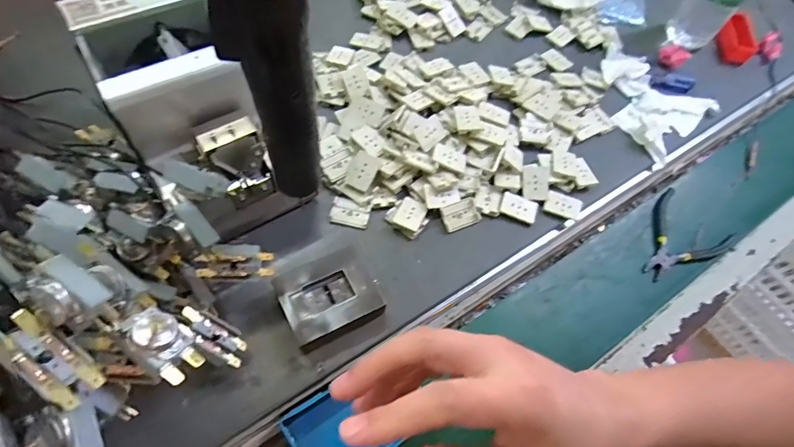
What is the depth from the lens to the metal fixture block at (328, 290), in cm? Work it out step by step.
Opposite edges: (287, 320), (374, 279)
Real span across the view ≈ 8.7 cm
Span in pixels = √((374 - 287)² + (320 - 279)²) = 96 px
Focal length ≈ 440 px
Distance = focal length × real span / span in pixels = 440 × 8.7 / 96 = 39.9 cm
